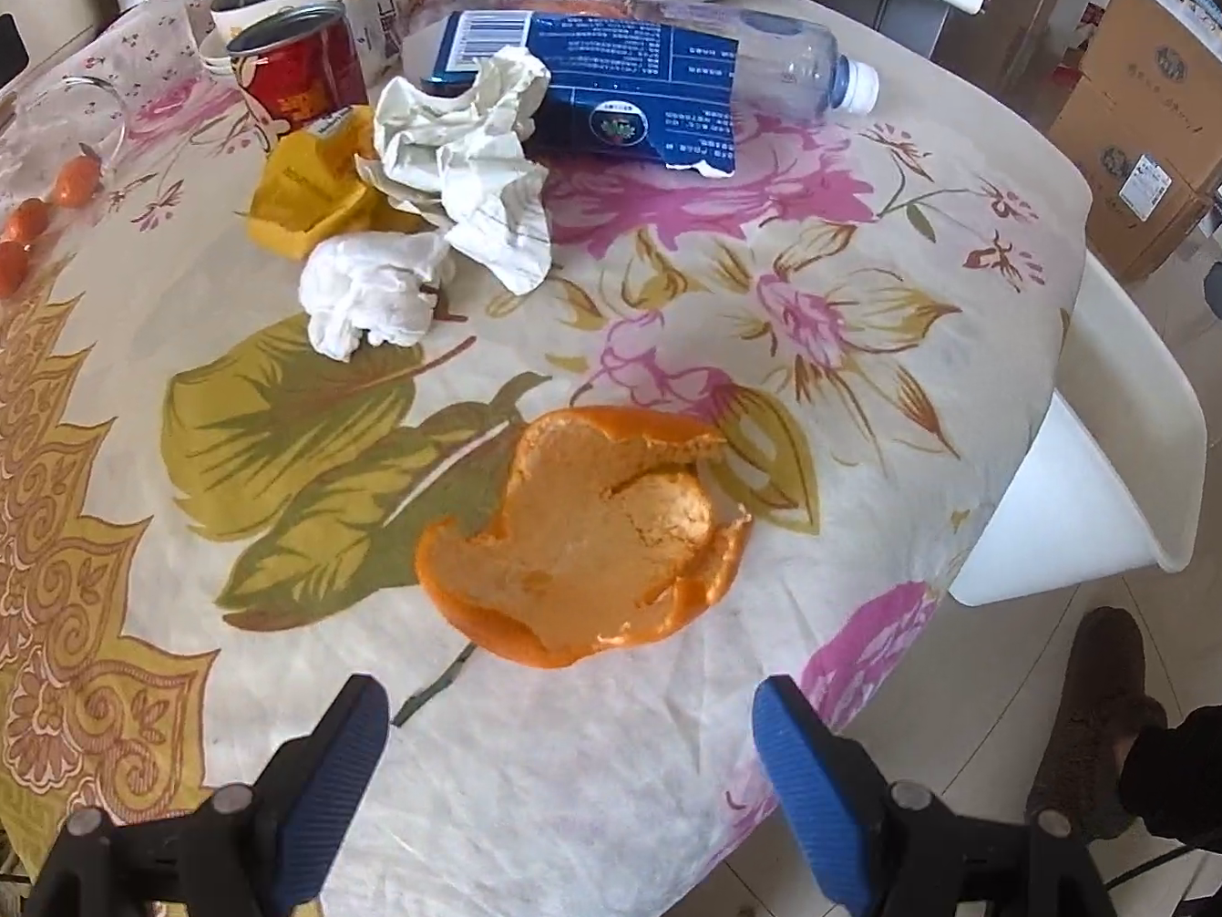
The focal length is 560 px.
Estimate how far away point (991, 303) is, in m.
0.176
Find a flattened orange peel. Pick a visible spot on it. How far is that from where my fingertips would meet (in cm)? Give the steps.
Where the fingertips would meet: pixel (566, 684), depth ≈ 13.1 cm
Flattened orange peel: pixel (584, 535), depth ≈ 13.3 cm
Forward = object depth − fingertip depth = 13.3 − 13.1 = 0.2 cm
Right of the fingertips ≈ 0.4 cm
Down from the fingertips ≈ -3.5 cm
Total distance = √(forward² + right² + down²) = √(0.2² + 0.4² + (-3.5)²) = 3.5 cm
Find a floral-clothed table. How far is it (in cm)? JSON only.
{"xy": [138, 530], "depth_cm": 15.8}
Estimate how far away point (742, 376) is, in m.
0.168
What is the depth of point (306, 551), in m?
0.155
